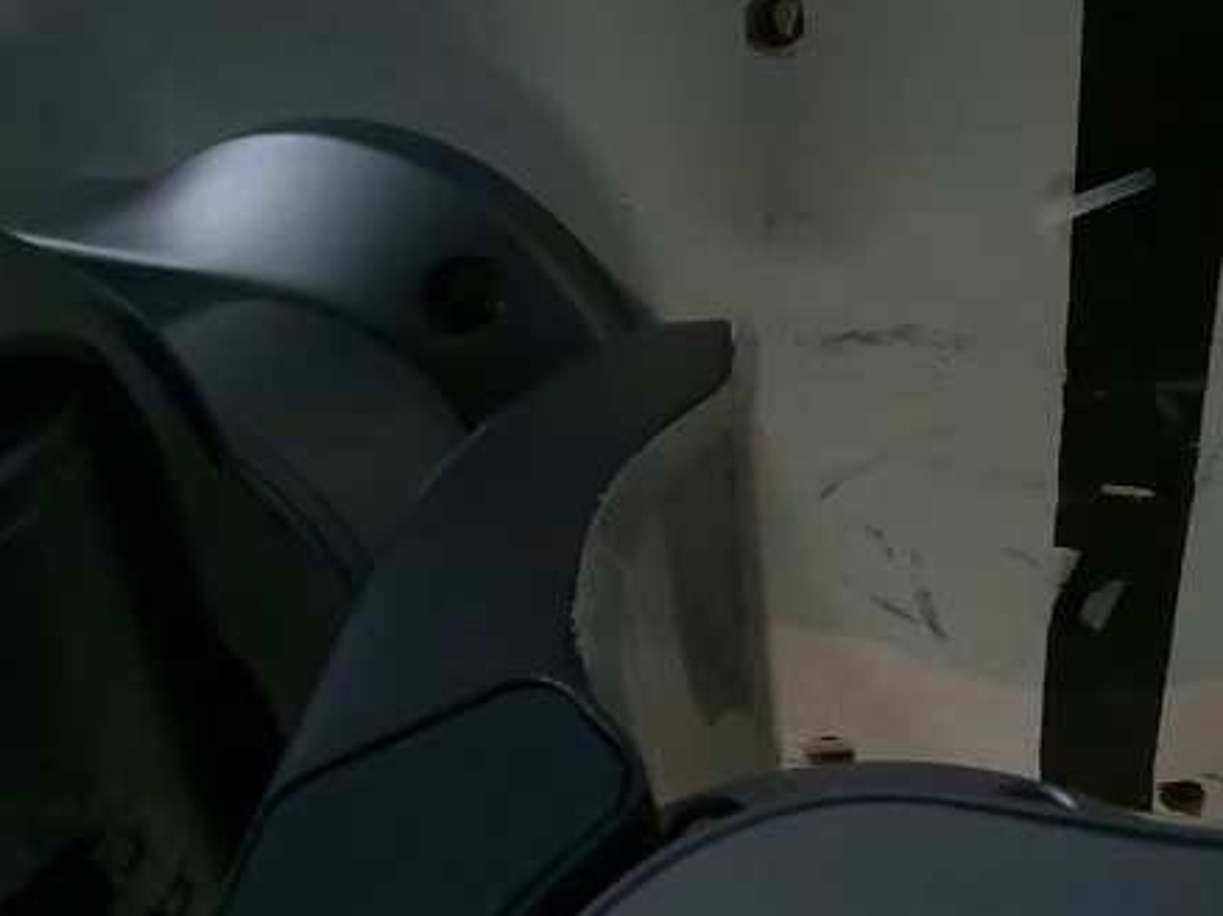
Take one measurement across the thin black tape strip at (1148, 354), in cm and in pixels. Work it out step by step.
Actual size ≈ 2.0 cm
Edges: (1065, 345), (1207, 361)
Apparent size = √((1207 - 1065)² + (361 - 345)²) = 143 px
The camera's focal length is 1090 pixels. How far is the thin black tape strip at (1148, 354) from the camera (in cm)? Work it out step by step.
Distance from the camera = focal length × actual size / apparent size = 1090 × 2.0 / 143 = 15.2 cm
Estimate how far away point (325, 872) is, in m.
0.065
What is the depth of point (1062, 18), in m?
0.142
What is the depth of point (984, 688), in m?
0.199
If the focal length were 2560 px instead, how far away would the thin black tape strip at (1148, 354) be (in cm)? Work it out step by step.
Distance from the camera = focal length × actual size / apparent size = 2560 × 2.0 / 143 = 35.8 cm
